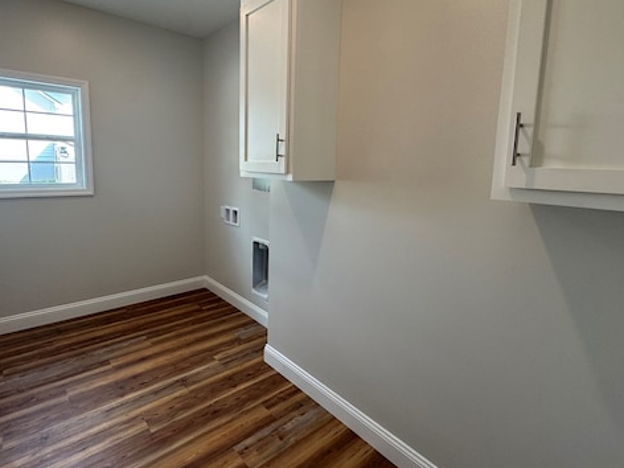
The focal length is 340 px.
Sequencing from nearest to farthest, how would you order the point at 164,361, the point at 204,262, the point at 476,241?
the point at 476,241
the point at 164,361
the point at 204,262

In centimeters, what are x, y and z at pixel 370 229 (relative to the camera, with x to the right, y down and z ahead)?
(28, -3, 167)

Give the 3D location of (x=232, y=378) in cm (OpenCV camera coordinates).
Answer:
(-54, 94, 227)

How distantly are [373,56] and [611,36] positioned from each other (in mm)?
937

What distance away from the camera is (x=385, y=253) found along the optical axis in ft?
5.35

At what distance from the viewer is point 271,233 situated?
7.44 feet

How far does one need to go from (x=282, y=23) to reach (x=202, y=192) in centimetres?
235

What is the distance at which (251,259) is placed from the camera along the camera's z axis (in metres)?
3.06

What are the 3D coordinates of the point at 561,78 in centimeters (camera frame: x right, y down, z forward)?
(63, -40, 86)

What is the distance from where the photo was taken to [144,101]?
298cm

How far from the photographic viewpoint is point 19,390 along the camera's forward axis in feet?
6.68

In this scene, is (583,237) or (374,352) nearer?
(583,237)

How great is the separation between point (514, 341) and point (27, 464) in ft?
7.15

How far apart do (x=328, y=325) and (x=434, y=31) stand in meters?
1.54

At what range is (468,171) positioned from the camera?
1.31 metres

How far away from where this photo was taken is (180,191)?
340 cm

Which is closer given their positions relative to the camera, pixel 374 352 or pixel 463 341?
pixel 463 341

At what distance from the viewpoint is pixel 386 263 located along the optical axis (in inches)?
64.2

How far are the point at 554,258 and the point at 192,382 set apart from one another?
207 cm

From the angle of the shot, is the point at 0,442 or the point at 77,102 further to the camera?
the point at 77,102

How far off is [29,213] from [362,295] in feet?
8.99

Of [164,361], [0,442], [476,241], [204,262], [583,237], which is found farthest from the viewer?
[204,262]

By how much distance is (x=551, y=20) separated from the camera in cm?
85
